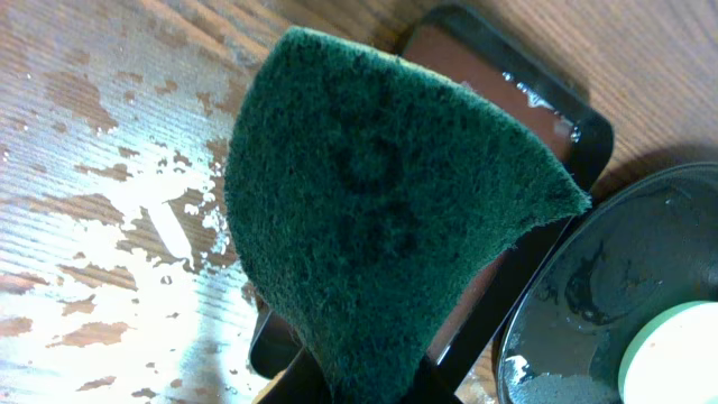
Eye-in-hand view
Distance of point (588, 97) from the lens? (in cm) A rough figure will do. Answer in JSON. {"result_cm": 30}
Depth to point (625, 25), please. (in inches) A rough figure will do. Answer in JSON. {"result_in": 11}
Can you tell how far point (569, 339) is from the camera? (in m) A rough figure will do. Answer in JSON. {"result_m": 0.40}
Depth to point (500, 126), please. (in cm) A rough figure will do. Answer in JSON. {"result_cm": 6}
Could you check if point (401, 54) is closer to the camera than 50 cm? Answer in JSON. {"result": true}
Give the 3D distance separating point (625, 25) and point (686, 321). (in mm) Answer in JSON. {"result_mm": 371}
